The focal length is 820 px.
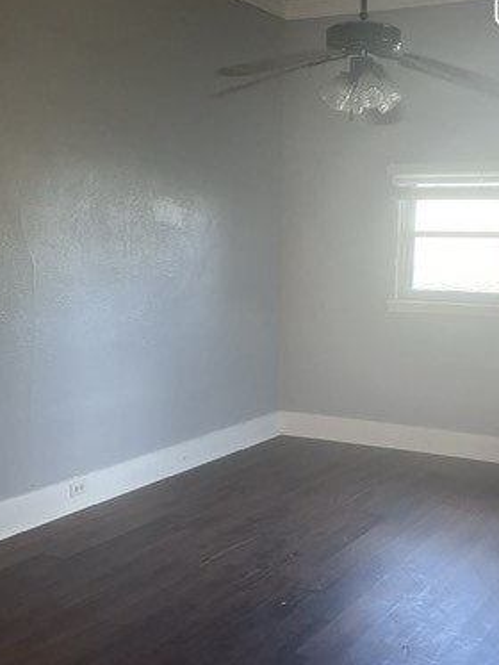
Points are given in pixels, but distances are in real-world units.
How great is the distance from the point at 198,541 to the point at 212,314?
1.85 metres

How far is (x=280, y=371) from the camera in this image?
6.15m

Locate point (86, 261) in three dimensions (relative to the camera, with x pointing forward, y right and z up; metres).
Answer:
(4.40, -0.84, 0.36)

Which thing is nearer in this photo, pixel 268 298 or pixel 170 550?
pixel 170 550

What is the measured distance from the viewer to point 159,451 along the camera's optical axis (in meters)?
5.00

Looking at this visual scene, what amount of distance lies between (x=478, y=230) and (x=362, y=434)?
1.63m

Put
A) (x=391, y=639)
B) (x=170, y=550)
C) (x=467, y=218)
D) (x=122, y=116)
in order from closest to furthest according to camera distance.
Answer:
(x=391, y=639) < (x=170, y=550) < (x=122, y=116) < (x=467, y=218)

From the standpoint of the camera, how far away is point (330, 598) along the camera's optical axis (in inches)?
129

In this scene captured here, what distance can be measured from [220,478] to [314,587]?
5.62ft

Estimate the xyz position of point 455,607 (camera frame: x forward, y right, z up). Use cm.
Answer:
(317, 83, -111)

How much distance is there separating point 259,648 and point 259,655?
0.05 meters

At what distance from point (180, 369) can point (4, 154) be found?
5.71ft

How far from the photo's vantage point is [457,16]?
17.3 feet

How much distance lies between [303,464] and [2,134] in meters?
2.68

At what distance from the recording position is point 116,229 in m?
4.59

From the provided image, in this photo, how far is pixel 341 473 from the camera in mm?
5089

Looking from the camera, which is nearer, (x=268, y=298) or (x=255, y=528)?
(x=255, y=528)

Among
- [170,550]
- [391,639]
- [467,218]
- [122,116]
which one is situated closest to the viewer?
[391,639]

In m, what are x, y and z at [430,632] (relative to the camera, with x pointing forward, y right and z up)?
(2.96, 0.68, -1.13)

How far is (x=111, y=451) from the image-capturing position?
15.3 ft

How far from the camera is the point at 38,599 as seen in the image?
3296 mm

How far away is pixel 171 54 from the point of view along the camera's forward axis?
488cm

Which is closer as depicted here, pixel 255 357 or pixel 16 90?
pixel 16 90
